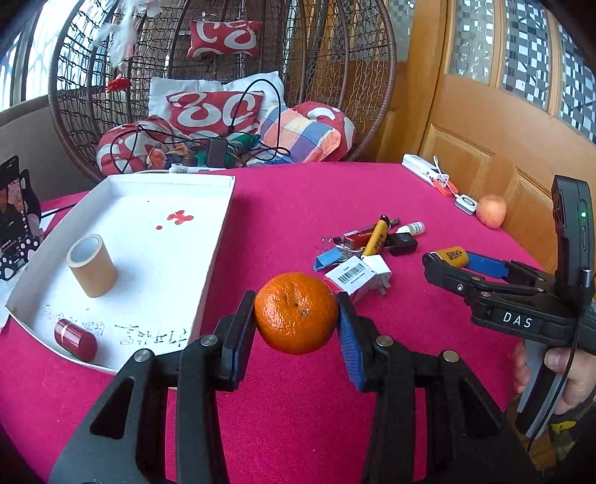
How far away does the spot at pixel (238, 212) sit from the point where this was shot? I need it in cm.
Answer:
About 33.3 centimeters
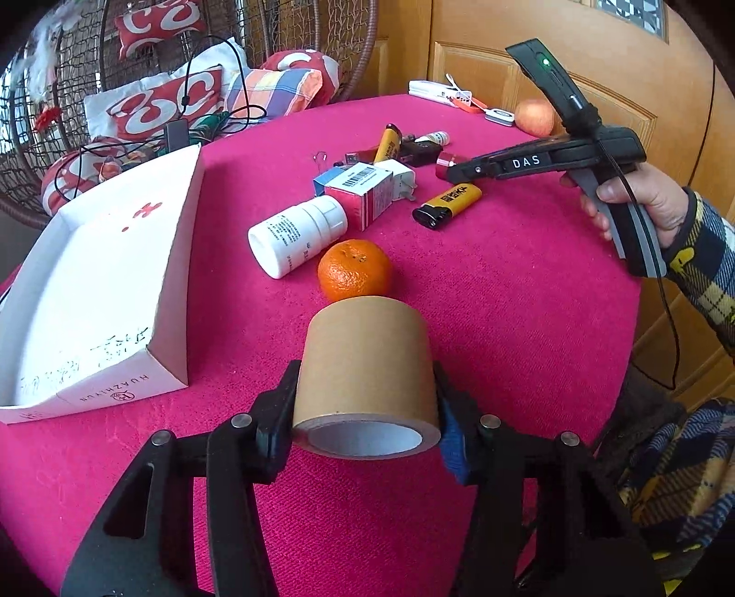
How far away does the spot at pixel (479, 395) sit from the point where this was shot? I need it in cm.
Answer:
About 12.8 centimeters
